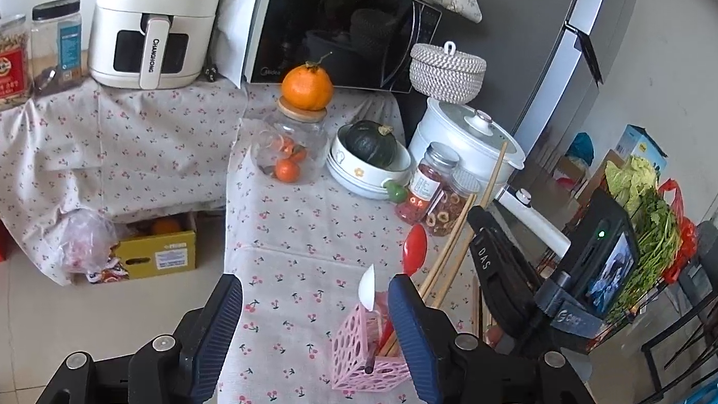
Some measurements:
What's the distance to the pink basket from the camera position? Report lengths in inches. Roughly is fine. Format: JSON
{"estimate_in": 11}
Not the pixel distance, the real one: how far is the squash located at (367, 139) from the pink basket located at (350, 351)? Report lengths in inches. Roughly is fine. Format: JSON
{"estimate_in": 15}
7 inches wide hole, the squash located at (367, 139) pass or not
Format: JSON
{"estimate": true}
